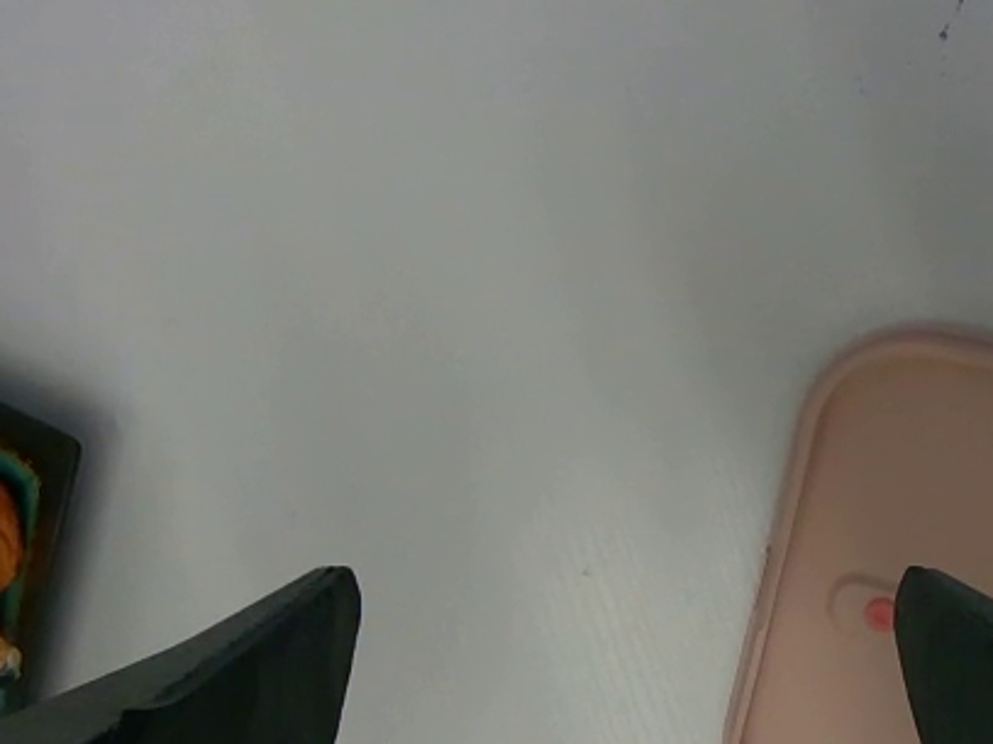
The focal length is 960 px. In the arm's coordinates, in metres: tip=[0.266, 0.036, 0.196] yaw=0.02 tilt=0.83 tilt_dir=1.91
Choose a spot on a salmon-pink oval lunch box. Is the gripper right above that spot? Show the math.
Salmon-pink oval lunch box: at (957, 454)
Spot straight below the gripper: (810, 472)
Gap right in the picture ≈ 0.047 m
Gap up in the picture ≈ 0.006 m
Picture right, in the arm's axes = (cos(yaw), sin(yaw)) = (cos(0.02), sin(0.02)) = (1.000, 0.020)
Picture up, in the arm's axes = (-sin(yaw), cos(yaw)) = (-0.020, 1.000)
Move = gap right * picture right + gap up * picture up = 0.047 * (1.000, 0.020) + 0.006 * (-0.020, 1.000) = (0.047, 0.007) m
Goal = tip + move = (0.266, 0.036) + (0.047, 0.007) = (0.313, 0.043) m
Distance to move = sqrt(0.047^2 + 0.007^2) = 0.048 m
Lined up (within 0.02 m)? 0.048 >= 0.02, so no
